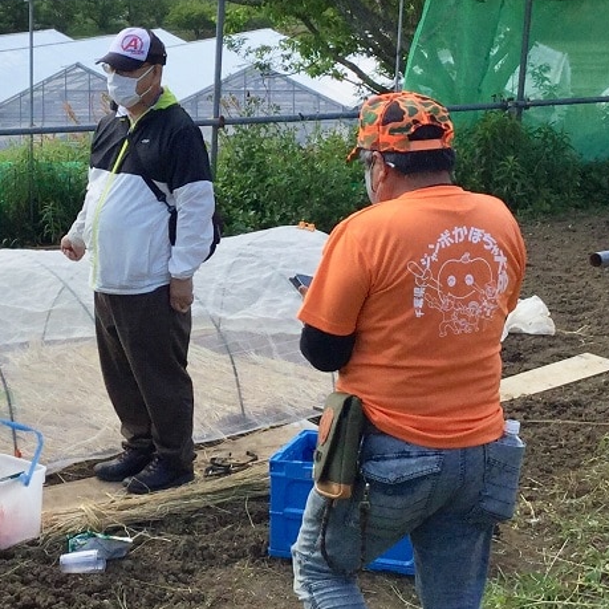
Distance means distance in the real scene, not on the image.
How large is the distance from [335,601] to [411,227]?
977mm

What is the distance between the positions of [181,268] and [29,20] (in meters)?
5.25

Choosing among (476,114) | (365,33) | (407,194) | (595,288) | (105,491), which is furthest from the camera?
(365,33)

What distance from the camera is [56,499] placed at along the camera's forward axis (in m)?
5.65

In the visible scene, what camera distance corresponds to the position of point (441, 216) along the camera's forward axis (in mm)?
3347

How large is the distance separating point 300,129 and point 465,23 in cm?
175

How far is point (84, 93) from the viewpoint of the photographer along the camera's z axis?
1377cm

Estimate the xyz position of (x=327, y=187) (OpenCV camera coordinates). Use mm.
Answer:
(177, -953, 11239)

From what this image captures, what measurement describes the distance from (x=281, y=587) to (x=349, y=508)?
65.4 inches

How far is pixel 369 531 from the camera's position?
3.47 meters

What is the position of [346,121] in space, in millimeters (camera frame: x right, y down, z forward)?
(380, -1673, 12588)

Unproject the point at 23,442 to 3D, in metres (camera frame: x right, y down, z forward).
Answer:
(-1.22, 0.60, 5.89)

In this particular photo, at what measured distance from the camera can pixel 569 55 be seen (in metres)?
13.2

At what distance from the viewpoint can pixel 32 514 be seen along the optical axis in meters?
5.18

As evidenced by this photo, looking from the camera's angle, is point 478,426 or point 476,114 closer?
point 478,426

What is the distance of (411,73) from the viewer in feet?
39.5

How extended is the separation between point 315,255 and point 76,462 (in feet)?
6.07

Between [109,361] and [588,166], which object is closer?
[109,361]

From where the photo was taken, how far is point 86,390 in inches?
245

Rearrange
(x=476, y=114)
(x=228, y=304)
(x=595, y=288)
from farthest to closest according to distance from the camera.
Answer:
(x=476, y=114) → (x=595, y=288) → (x=228, y=304)

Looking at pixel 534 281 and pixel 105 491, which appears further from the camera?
pixel 534 281

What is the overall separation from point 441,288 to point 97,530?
2.48 meters

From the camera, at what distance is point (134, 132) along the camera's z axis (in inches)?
217
